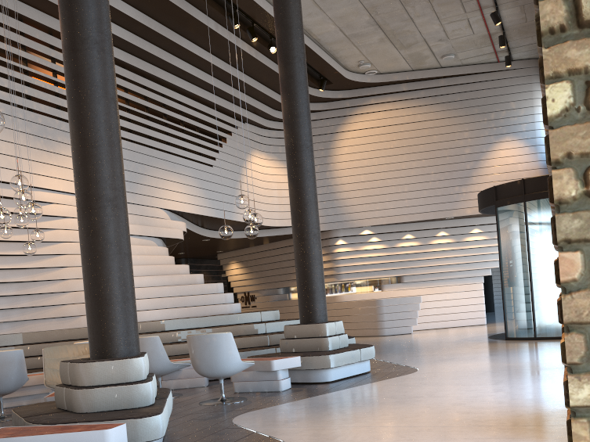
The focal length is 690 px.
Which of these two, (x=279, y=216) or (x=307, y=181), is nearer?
(x=307, y=181)

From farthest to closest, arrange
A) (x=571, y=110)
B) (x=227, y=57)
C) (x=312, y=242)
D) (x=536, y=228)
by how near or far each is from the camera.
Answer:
(x=227, y=57)
(x=536, y=228)
(x=312, y=242)
(x=571, y=110)

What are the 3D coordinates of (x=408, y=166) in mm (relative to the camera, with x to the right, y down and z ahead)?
(2705, -1278, 17005)

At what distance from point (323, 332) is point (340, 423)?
334 cm

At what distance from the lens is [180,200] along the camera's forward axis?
13008mm

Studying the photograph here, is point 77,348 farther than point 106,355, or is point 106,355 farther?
point 77,348

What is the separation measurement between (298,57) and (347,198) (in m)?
7.97

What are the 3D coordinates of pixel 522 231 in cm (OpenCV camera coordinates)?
(392, 21, 1221)

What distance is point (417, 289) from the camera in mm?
17965

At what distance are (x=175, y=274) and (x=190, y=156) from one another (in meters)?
3.15

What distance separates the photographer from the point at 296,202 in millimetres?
9216

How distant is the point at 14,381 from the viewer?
7183 millimetres

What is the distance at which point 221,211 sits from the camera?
1451 centimetres

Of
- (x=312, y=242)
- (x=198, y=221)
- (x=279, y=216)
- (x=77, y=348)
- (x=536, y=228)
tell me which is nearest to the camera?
(x=77, y=348)

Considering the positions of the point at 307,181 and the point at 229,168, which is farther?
the point at 229,168

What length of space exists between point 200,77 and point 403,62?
5053mm

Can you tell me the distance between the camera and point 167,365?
312 inches

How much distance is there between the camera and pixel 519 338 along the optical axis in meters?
12.2

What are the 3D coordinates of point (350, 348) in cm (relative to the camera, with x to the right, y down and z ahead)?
(72, 164, 884)

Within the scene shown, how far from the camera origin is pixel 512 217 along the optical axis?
1238cm

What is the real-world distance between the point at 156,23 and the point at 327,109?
6.44 metres

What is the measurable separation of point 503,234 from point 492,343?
195 centimetres

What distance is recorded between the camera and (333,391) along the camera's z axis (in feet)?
24.4
